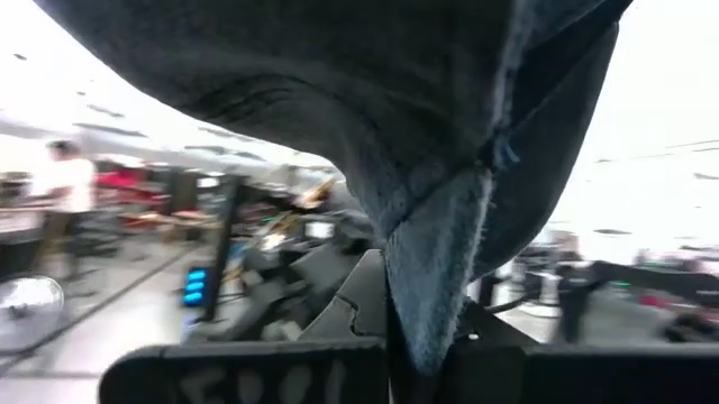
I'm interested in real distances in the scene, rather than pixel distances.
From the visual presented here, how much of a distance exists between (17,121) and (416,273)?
4.62 m

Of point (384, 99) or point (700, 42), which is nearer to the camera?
point (384, 99)

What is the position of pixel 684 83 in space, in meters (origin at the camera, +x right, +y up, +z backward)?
(2.920, 1.107, -3.264)

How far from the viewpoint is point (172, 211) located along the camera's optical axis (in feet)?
13.28

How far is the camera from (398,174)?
0.08 m

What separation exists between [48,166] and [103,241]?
88.3 cm

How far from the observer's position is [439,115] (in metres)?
0.07

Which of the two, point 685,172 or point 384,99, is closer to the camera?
point 384,99

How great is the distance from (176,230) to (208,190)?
1.844 feet

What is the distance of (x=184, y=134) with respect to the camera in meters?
4.15

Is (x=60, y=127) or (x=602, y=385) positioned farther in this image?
(x=60, y=127)

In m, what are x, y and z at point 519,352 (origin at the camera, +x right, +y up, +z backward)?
(0.017, -0.016, -0.040)

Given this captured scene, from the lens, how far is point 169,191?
4061mm

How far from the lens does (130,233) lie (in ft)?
12.85

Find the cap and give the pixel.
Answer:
(371, 125)

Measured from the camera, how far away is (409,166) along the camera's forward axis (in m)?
0.07

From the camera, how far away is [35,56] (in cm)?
338.2
